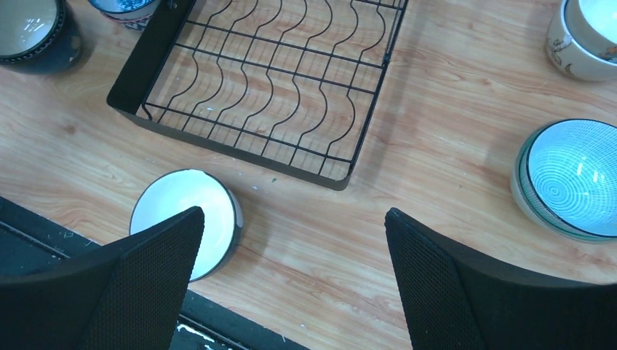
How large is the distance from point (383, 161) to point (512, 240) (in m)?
0.164

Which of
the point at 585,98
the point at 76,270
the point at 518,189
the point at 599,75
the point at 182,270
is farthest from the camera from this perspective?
the point at 585,98

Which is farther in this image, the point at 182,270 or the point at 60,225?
the point at 60,225

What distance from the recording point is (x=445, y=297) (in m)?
0.085

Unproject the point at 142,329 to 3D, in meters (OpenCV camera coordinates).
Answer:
(-0.050, 0.048, 0.095)

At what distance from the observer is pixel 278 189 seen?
38.0 centimetres

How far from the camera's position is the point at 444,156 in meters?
0.371

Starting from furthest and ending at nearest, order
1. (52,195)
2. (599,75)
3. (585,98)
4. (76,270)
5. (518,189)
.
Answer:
(52,195) > (585,98) > (599,75) > (518,189) > (76,270)

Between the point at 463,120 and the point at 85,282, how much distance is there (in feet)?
1.323

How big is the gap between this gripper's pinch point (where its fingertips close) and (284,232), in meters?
0.223

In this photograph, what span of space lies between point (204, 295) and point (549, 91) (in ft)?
1.573

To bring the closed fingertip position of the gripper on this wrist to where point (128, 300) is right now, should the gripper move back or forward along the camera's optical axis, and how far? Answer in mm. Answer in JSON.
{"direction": "back", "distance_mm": 62}

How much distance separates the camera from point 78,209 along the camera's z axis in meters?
0.397

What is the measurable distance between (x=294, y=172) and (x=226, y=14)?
0.261 metres

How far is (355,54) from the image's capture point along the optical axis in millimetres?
404

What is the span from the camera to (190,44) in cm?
42.6

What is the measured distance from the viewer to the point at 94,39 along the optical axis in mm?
462

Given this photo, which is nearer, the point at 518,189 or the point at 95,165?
the point at 518,189

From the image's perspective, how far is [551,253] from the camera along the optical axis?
33.4 cm

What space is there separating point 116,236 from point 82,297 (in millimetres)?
367

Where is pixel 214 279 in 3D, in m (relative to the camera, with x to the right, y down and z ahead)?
(-0.105, 0.122, 0.359)

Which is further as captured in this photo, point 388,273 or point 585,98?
point 585,98

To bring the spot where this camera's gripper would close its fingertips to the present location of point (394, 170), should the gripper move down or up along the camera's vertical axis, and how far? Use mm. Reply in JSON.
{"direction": "up", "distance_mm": 23}

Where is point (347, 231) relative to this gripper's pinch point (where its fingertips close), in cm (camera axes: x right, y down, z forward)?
(5.4, 4.7, 21.0)

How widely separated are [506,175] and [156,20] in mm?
455

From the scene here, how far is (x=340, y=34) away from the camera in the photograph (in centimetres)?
41.7

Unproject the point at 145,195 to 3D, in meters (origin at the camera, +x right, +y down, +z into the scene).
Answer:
(-0.168, 0.024, 0.326)
